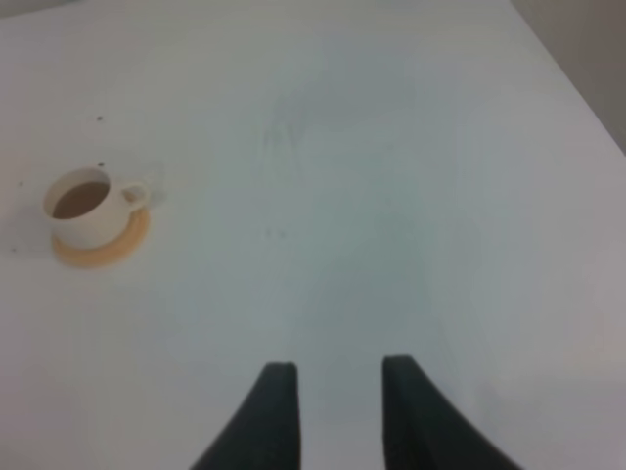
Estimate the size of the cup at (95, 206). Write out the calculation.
Actual span ≈ 6.2 cm
Endpoints: (61, 177), (123, 230)
Span in the image = √((123 - 61)² + (230 - 177)²) = 82 px
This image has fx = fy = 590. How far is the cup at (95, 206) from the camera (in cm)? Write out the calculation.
Depth = focal length × actual span / span in the image = 590 × 6.2 / 82 = 44.6 cm
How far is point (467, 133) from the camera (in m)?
0.537
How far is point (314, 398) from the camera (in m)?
0.388
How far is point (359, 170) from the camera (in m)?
0.515
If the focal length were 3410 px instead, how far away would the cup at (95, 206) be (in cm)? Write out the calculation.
Depth = focal length × actual span / span in the image = 3410 × 6.2 / 82 = 257.8 cm
